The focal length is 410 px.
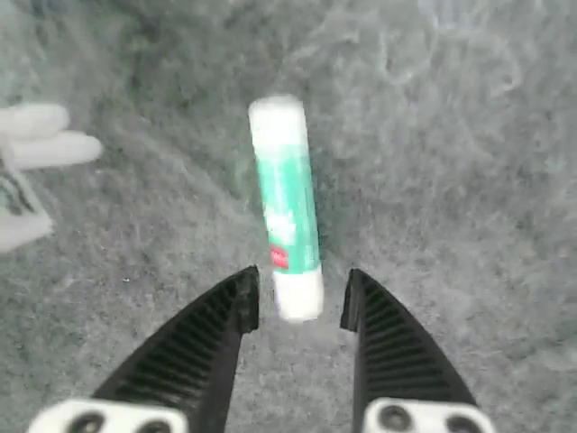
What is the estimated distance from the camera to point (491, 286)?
0.666 ft

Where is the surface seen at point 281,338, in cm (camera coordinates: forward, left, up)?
(20.9, 0.8, -6.3)

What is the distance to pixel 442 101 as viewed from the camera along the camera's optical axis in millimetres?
185

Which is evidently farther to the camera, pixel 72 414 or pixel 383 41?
pixel 383 41

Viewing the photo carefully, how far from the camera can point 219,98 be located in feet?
0.590

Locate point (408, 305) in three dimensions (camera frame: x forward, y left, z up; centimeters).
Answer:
(20.6, -5.7, -4.5)

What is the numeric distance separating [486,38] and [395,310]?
132 mm

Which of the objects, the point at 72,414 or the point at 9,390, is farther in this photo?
the point at 9,390

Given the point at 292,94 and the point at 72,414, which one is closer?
the point at 72,414

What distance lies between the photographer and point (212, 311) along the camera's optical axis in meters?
0.113

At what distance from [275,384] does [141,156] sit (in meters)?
0.134

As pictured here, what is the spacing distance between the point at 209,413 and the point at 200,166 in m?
0.123

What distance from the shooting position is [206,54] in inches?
6.96

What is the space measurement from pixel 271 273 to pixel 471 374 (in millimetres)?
116

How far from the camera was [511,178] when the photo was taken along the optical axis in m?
0.193

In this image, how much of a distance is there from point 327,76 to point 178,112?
0.225 ft

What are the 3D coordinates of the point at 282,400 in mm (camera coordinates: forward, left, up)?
(217, 8, -97)

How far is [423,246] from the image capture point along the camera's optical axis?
0.200 metres

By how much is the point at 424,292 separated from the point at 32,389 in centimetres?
20.8

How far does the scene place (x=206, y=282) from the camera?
20.0cm

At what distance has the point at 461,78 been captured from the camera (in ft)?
0.597
